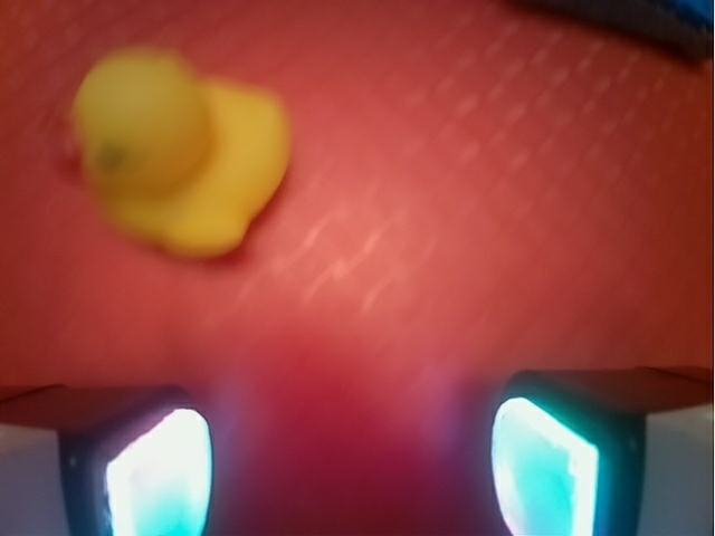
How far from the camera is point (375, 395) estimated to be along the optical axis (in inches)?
3.40

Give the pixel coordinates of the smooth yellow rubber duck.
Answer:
[179,152]

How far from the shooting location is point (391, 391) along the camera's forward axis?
8.7 centimetres

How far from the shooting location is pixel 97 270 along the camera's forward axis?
8.8 cm

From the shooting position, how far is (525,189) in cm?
9.3
